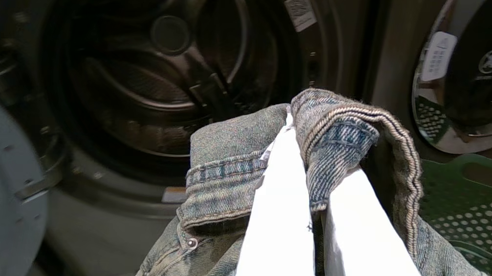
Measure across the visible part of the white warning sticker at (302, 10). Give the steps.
True size ≈ 4.1 cm
Edges: (290, 16), (311, 7)
Apparent size = √((311 − 290)² + (16 − 7)²) = 23 px
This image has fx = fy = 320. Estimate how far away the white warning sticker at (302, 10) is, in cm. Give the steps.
Distance = focal length × true size / apparent size = 320 × 4.1 / 23 = 57.0 cm
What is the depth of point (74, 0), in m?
0.459
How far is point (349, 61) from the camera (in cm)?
62.6
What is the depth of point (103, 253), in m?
0.704
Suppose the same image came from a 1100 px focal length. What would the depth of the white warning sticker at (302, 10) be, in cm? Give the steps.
Distance = focal length × true size / apparent size = 1100 × 4.1 / 23 = 196.1 cm
